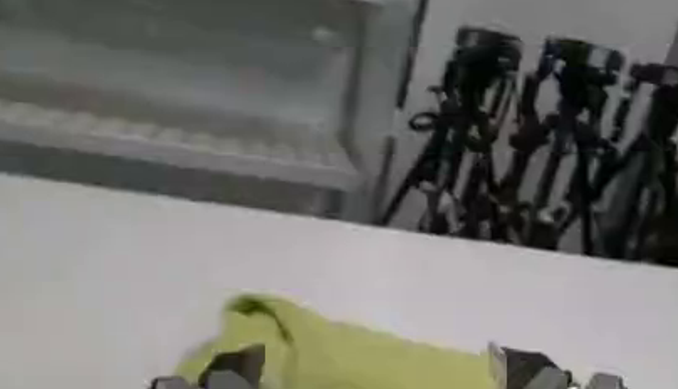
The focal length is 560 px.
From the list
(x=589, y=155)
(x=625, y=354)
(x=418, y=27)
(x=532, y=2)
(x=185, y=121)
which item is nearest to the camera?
(x=625, y=354)

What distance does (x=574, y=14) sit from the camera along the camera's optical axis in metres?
1.70

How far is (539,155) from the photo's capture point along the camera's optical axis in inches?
54.89

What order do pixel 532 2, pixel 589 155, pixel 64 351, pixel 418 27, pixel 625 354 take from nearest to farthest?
pixel 64 351
pixel 625 354
pixel 418 27
pixel 589 155
pixel 532 2

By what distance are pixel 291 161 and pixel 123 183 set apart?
0.53 meters

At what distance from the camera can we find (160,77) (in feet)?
4.54

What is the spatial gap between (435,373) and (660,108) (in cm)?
130.1

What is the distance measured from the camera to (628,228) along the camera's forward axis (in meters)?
1.39

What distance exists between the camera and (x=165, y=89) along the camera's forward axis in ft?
4.56

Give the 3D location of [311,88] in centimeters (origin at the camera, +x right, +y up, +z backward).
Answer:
(-7.1, 27.1, -143.7)

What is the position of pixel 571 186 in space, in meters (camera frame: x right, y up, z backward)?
(0.627, 0.020, -1.484)

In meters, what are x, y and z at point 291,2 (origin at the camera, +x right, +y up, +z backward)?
(-0.116, 0.467, -1.374)

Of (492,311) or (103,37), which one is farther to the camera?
(103,37)

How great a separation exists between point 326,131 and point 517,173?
1.569 feet

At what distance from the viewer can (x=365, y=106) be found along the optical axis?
3.998ft

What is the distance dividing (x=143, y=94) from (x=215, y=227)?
36.53 inches

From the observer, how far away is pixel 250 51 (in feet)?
4.57

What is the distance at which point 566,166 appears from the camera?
1.47m

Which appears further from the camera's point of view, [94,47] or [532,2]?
[532,2]

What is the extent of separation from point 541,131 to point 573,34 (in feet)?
2.06

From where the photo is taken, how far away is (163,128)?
114.6cm

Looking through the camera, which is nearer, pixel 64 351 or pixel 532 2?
pixel 64 351

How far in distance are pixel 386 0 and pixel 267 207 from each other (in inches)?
25.23
